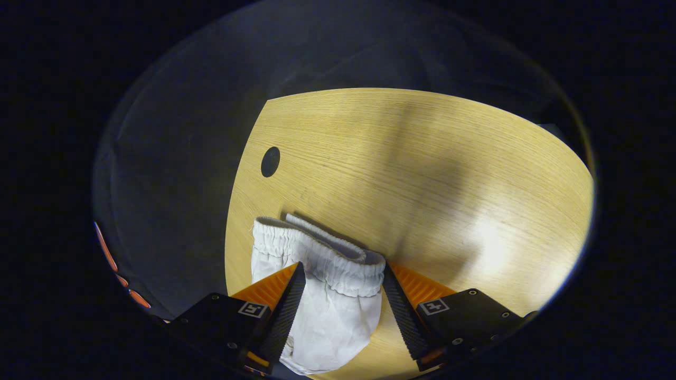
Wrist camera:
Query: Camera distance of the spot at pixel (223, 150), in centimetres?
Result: About 29.3 centimetres
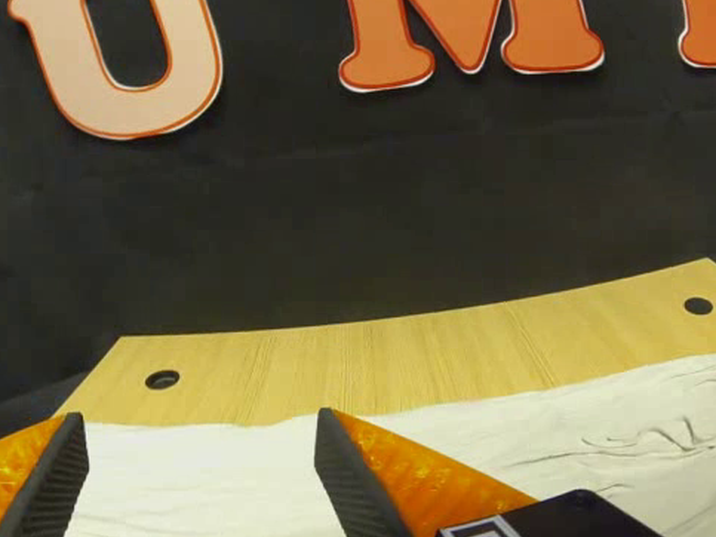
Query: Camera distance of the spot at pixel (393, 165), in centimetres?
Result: About 62.5 centimetres
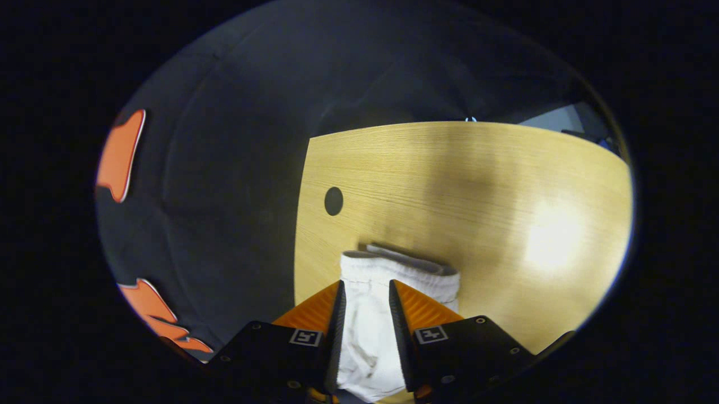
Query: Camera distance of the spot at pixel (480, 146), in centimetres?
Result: About 16.8 centimetres
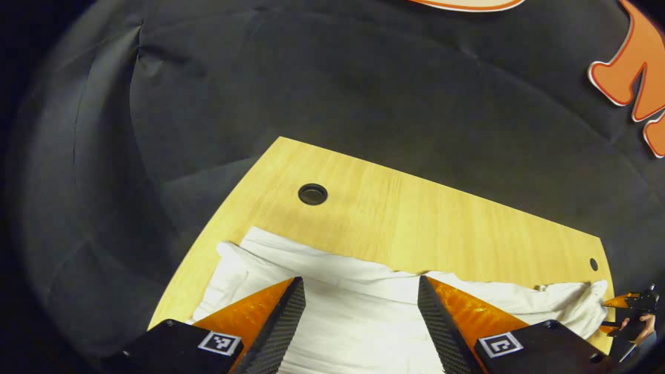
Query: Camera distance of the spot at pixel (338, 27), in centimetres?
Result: About 27.5 centimetres
